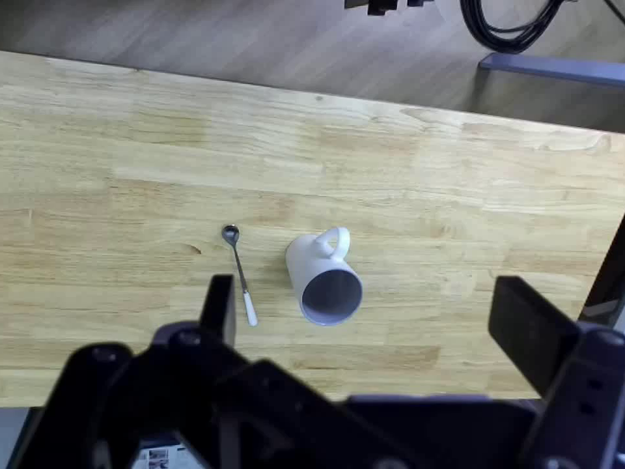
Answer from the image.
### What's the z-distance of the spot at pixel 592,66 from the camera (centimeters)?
Roughly 108.3 centimeters.

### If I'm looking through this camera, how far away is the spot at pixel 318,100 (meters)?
Roughly 0.633 meters.

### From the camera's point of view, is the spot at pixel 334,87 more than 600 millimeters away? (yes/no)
Yes.

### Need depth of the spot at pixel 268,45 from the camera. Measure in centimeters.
Roughly 128.5 centimeters.

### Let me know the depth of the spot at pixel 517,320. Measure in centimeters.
Roughly 14.8 centimeters.

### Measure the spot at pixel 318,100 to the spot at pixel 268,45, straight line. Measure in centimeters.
Roughly 74.3 centimeters.

